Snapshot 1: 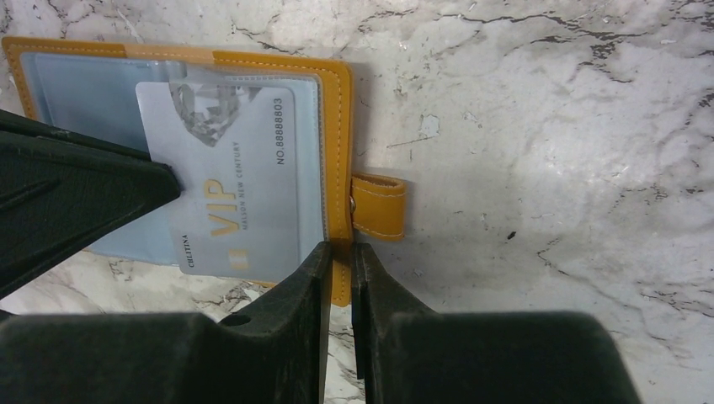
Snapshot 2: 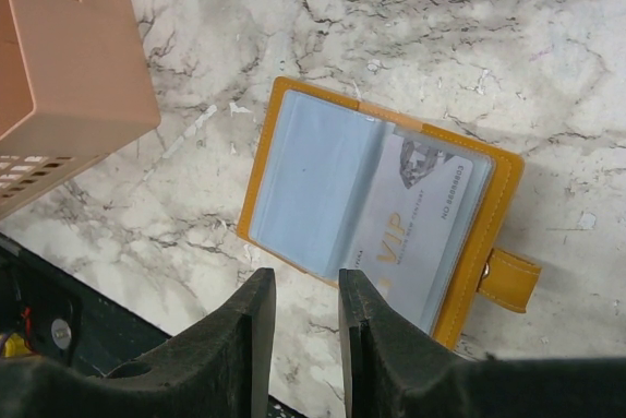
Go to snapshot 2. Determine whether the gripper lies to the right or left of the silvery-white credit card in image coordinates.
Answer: left
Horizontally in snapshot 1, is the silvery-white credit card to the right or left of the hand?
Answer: left
